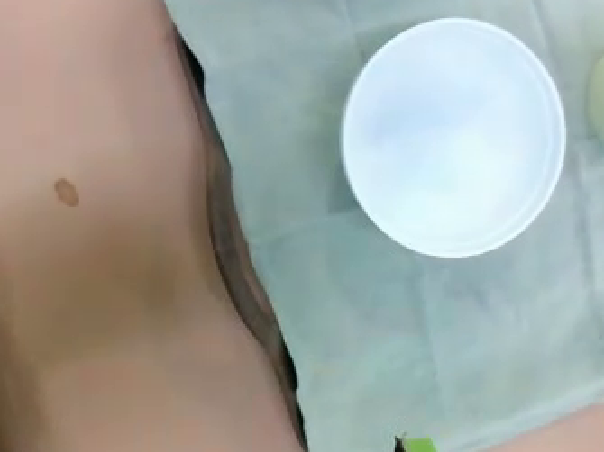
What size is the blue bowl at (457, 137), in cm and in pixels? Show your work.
True span ~ 11.5 cm
Opposite edges: (453, 18), (453, 258)
Apparent span = 258 - 18 = 240 px
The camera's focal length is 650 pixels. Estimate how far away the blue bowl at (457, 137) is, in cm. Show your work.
Distance = focal length * true span / apparent span = 650 * 11.5 / 240 = 31.1 cm
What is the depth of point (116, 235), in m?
0.35
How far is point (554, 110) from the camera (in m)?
0.30
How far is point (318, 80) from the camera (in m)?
0.33
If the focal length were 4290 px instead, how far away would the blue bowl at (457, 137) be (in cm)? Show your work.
Distance = focal length * true span / apparent span = 4290 * 11.5 / 240 = 205.6 cm
